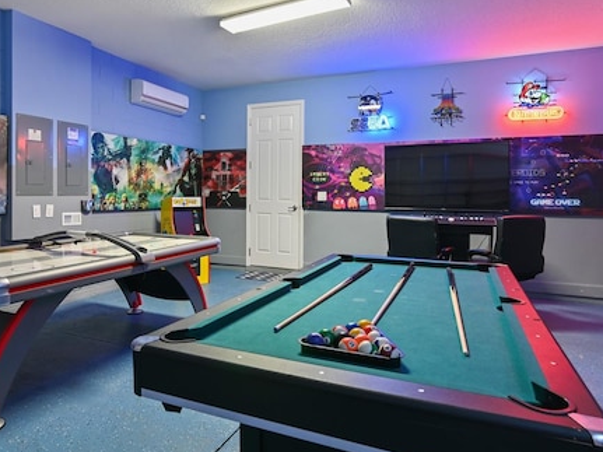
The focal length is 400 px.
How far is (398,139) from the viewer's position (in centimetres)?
551

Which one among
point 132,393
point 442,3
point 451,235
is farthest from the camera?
point 451,235

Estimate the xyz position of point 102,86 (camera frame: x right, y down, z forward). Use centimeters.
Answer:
(-242, -170, 466)

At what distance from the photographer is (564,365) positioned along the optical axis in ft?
3.69

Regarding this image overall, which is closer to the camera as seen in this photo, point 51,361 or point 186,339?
point 186,339

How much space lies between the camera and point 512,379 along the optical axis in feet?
3.56

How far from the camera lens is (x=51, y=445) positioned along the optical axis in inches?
76.6

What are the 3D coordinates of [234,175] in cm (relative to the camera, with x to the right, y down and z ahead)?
(-110, -83, 644)

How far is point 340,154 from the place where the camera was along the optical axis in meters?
5.80

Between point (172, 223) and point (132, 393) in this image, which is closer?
point (132, 393)

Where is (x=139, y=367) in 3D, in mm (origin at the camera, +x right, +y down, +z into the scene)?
(-465, 399, 1153)

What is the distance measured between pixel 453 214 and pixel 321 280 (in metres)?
3.39

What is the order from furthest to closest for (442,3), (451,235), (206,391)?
(451,235), (442,3), (206,391)

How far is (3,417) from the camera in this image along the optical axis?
7.08 feet

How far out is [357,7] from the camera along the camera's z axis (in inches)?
141

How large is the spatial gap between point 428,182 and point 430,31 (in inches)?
73.4

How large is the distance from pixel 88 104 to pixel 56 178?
942mm

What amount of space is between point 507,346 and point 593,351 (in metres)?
2.61

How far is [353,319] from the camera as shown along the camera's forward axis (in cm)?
156

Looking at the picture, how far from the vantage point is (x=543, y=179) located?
495 centimetres

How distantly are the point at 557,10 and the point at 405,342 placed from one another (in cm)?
385

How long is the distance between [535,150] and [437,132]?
113 cm
